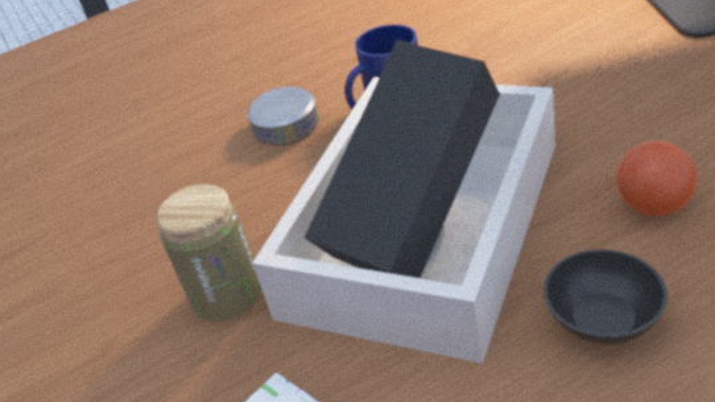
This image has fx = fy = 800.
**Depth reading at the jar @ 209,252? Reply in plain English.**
The distance from the camera to the jar @ 209,252 is 70.6 centimetres.

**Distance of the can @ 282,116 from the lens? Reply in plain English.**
The distance from the camera to the can @ 282,116 is 95.5 centimetres.

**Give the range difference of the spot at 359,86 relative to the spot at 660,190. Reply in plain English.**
The depth of the spot at 359,86 exceeds that of the spot at 660,190 by 31.7 centimetres.

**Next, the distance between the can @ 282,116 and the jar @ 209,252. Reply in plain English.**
The straight-line distance between the can @ 282,116 and the jar @ 209,252 is 29.2 centimetres.

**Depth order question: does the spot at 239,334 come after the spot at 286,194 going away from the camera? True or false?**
false

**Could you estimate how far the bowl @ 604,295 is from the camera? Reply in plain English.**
The camera sees the bowl @ 604,295 at a depth of 70.3 centimetres.

